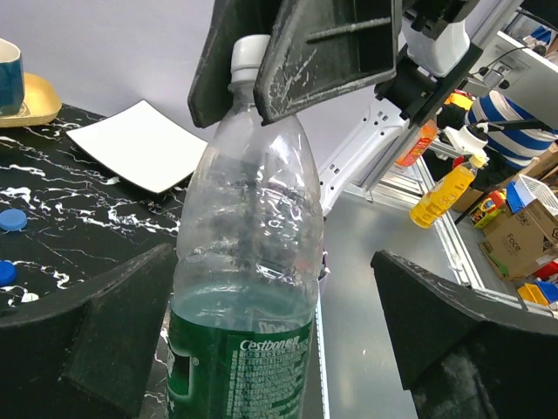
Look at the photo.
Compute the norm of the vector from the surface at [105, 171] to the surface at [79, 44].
About 28.0 centimeters
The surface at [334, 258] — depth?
About 69.7 centimeters
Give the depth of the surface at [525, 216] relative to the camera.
About 239.8 centimeters
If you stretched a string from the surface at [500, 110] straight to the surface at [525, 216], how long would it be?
About 136.3 centimeters
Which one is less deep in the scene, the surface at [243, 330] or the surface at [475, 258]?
The surface at [243, 330]
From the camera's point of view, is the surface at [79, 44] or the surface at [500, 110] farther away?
The surface at [500, 110]
